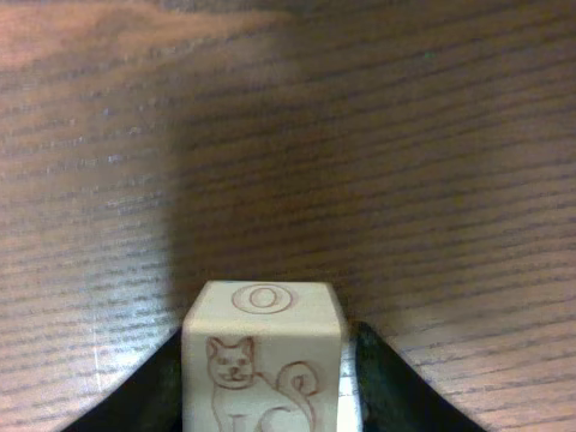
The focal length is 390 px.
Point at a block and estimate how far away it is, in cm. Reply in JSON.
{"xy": [264, 328], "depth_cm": 7.3}
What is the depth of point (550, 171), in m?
0.10
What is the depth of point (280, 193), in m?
0.10
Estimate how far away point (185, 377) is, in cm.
7.4
